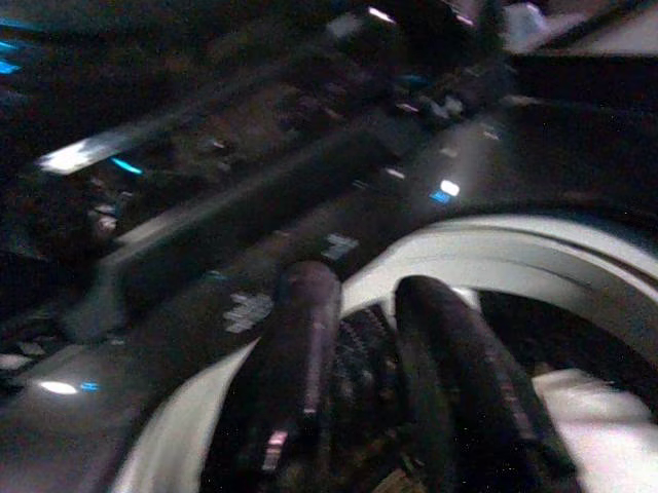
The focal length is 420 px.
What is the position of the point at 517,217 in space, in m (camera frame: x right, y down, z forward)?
(0.172, -0.026, 0.387)

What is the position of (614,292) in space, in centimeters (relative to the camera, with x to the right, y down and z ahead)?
(23.3, 3.8, 34.4)

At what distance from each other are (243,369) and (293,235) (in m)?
0.26

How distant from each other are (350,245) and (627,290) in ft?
0.74

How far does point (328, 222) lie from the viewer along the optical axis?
337 millimetres

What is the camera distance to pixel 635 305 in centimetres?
33.0

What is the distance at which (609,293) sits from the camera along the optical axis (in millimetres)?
349

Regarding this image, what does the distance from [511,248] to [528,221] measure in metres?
0.03

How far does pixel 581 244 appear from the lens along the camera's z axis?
1.194ft

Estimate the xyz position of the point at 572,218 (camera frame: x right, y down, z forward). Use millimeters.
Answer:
(213, -24, 370)

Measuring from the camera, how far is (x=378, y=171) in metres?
0.35

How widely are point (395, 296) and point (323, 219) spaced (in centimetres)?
22.9

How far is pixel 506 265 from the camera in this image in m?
0.39

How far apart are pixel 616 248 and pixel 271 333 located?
360 millimetres

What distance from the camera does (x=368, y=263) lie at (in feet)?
1.21

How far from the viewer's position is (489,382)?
0.06 m

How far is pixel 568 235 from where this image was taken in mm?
368
